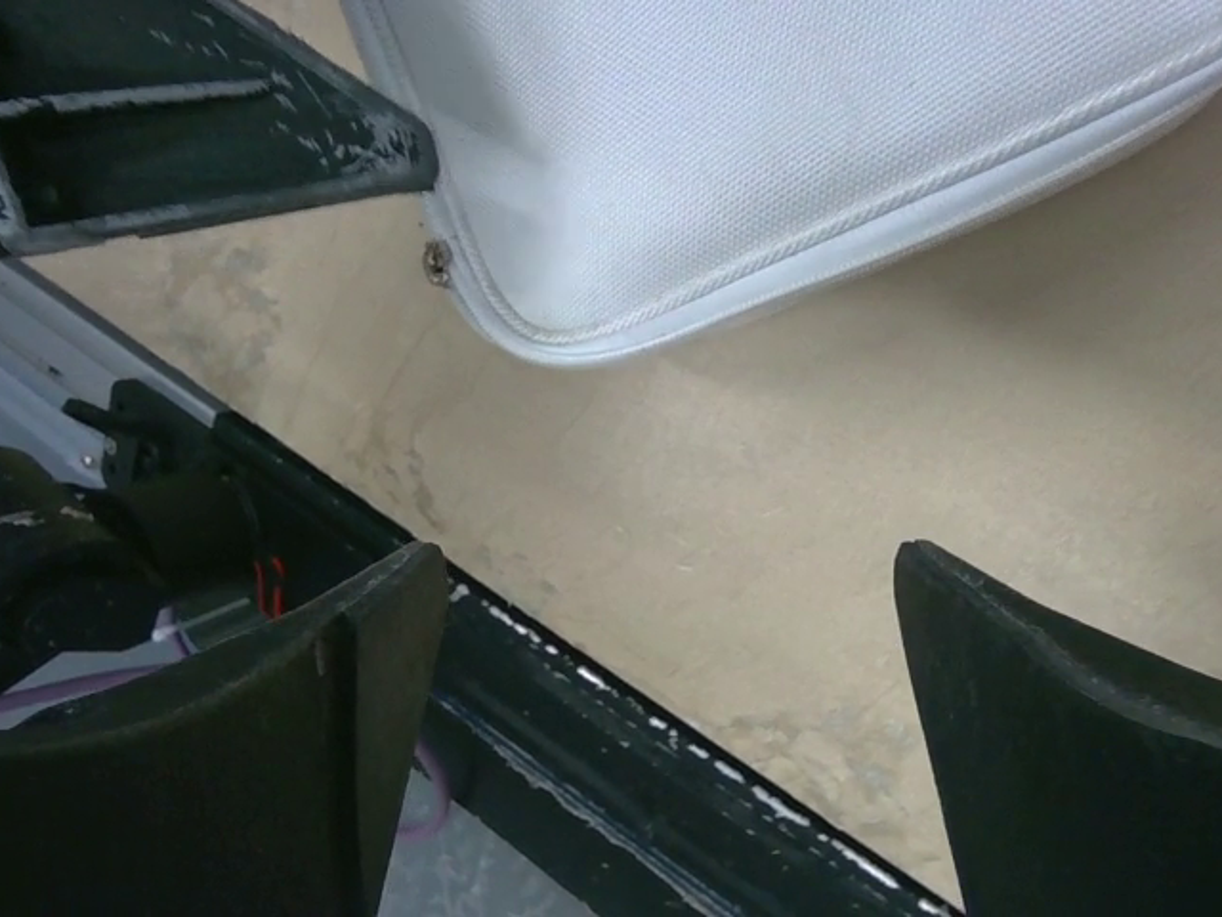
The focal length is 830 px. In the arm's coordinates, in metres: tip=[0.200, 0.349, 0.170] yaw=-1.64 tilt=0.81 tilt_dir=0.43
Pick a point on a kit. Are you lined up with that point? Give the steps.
Kit: pixel (808, 136)
Spot straight below the gripper: (876, 431)
Error right in the picture ≈ 0.005 m (as if seen from straight overhead; perspective puts the point's pixel left of the landing spot)
Error up in the picture ≈ 0.081 m
Picture right, in the arm's axes = (cos(yaw), sin(yaw)) = (cos(-1.64), sin(-1.64)) = (-0.069, -0.998)
Picture up, in the arm's axes = (-sin(yaw), cos(yaw)) = (0.998, -0.069)
Move = error right * picture right + error up * picture up = 0.005 * (-0.069, -0.998) + 0.081 * (0.998, -0.069) = (0.080, -0.011) m
Target = tip + move = (0.200, 0.349) + (0.080, -0.011) = (0.280, 0.338) m
Distance to move = sqrt(0.080^2 + (-0.011)^2) = 0.081 m
Lined up (within 0.02 m)? 0.081 >= 0.02, so no
